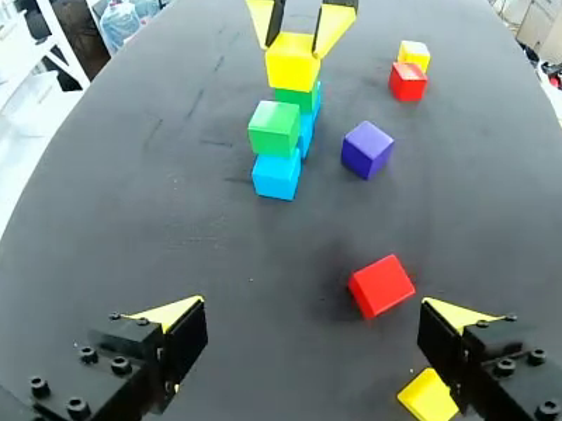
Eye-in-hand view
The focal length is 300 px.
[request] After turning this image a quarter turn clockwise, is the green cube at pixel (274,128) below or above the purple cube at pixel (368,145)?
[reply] Above.
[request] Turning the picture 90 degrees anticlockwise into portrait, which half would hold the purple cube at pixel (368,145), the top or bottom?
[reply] Top.
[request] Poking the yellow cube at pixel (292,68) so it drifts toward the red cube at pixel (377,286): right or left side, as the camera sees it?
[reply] Left.
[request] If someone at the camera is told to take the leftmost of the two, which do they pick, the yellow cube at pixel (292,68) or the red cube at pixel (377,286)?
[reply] The yellow cube.
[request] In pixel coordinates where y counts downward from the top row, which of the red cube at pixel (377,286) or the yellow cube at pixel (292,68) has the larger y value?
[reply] The red cube.
